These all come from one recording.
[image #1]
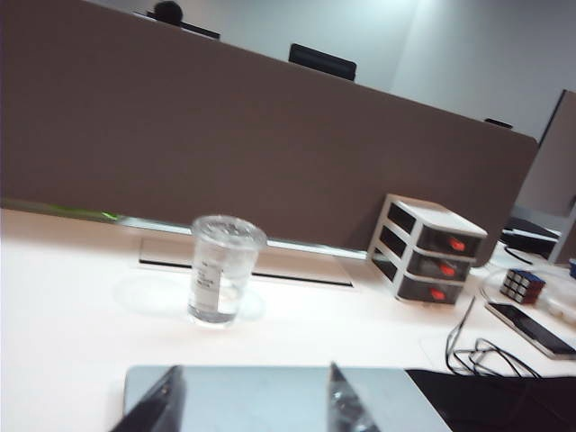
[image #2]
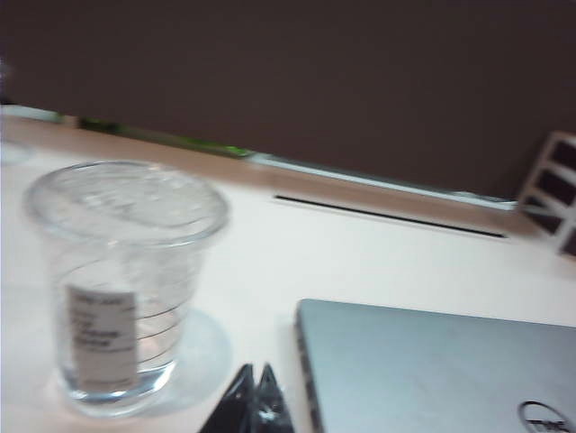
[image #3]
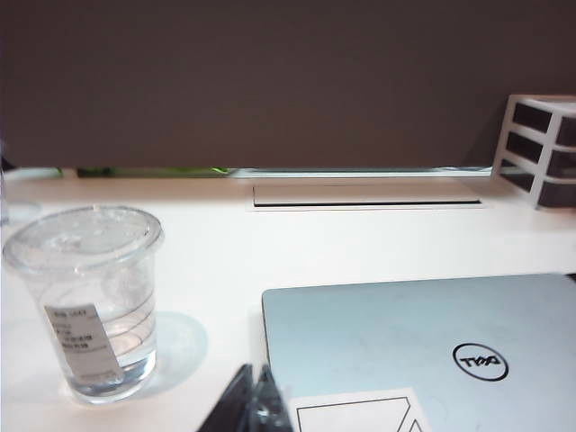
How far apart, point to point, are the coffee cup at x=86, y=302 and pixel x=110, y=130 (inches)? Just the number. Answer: 20.1
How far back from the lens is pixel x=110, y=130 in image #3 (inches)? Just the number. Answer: 26.9
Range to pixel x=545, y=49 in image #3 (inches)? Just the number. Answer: 27.0
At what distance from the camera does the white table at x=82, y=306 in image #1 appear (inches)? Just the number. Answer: 19.1
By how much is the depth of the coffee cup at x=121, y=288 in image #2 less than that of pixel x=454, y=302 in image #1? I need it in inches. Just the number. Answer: 23.1
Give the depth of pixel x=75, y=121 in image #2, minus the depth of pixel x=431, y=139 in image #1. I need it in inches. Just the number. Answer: -7.1
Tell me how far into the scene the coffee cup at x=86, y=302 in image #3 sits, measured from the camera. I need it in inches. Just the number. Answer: 9.8
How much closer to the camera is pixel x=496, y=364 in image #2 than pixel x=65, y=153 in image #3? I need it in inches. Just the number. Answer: 14.9
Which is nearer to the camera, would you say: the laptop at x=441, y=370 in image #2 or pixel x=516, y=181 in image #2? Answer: laptop at x=441, y=370 in image #2
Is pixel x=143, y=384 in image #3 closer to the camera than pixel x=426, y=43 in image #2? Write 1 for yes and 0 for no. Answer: 1
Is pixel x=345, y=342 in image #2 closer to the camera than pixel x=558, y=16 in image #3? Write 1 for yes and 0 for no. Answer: 1
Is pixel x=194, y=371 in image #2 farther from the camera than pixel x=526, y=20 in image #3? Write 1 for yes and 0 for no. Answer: 0
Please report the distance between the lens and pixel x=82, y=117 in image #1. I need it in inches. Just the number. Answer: 25.2
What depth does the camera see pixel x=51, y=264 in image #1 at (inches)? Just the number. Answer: 21.7
